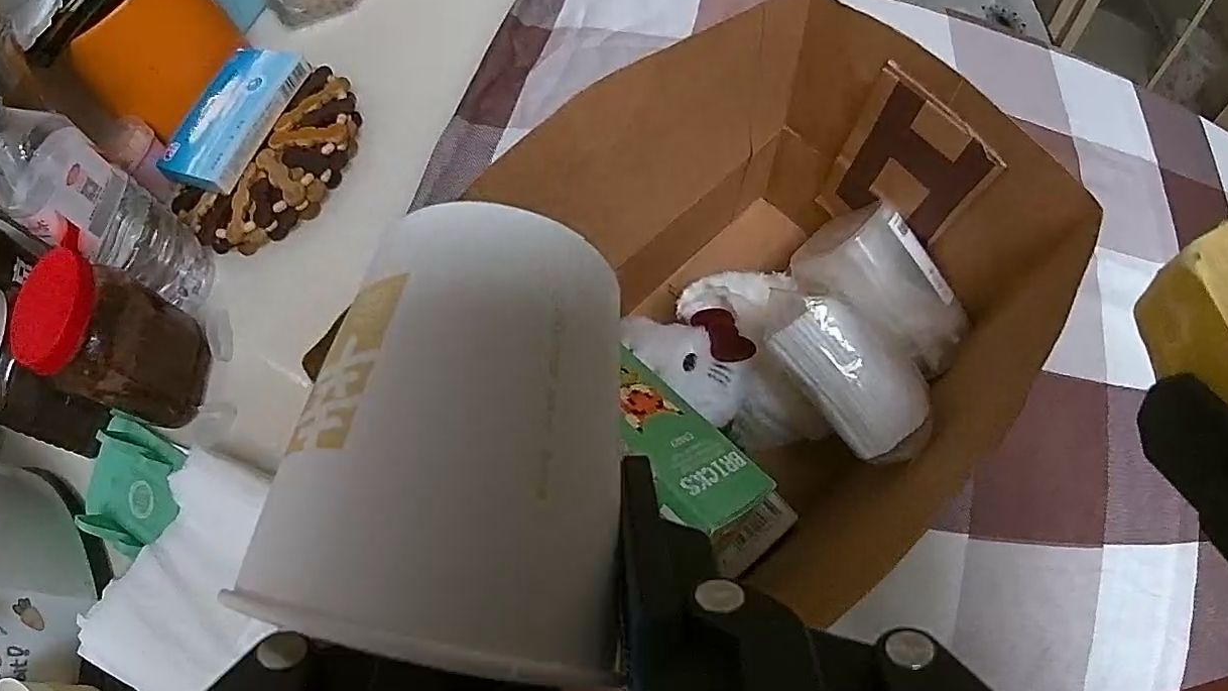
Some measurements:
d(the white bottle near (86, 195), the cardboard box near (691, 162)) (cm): 32.7
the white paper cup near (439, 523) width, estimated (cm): 5.1
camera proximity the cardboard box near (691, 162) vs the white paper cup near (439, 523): white paper cup
